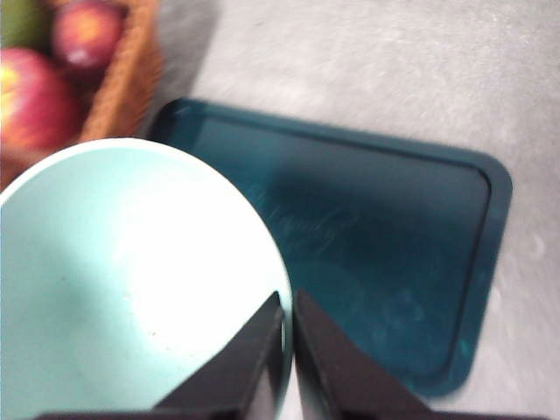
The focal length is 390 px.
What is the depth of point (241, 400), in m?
0.069
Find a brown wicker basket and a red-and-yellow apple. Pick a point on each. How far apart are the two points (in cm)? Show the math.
Brown wicker basket: at (123, 95), depth ≈ 27.7 cm
Red-and-yellow apple: at (41, 113), depth ≈ 28.1 cm
Offset across the image ≈ 6.1 cm
Depth offset = 28.1 - 27.7 = 0.4 cm
Straight-line distance = sqrt(offset across the image^2 + depth offset^2) = sqrt(6.1^2 + 0.4^2) = 6.1 cm
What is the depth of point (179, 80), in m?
0.330
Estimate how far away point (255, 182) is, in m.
0.291
